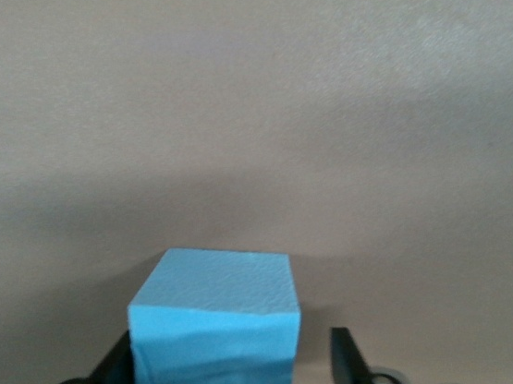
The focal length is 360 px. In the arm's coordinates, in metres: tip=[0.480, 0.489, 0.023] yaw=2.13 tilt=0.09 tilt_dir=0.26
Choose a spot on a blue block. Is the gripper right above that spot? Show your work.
Blue block: at (214, 342)
Spot straight below the gripper: (238, 339)
Error right in the picture: about -0.006 m
Error up in the picture: about 0.021 m
Picture right, in the arm's axes = (cos(yaw), sin(yaw)) = (cos(2.13), sin(2.13)) = (-0.531, 0.848)
Picture up, in the arm's axes = (-sin(yaw), cos(yaw)) = (-0.848, -0.531)
Move = error right * picture right + error up * picture up = -0.006 * (-0.531, 0.848) + 0.021 * (-0.848, -0.531) = (-0.015, -0.016) m
Target = tip + move = (0.480, 0.489) + (-0.015, -0.016) = (0.465, 0.473) m
Length of the move = sqrt((-0.015)^2 + (-0.016)^2) = 0.022 m
Lined up (within 0.02 m)? 0.022 >= 0.02, so no
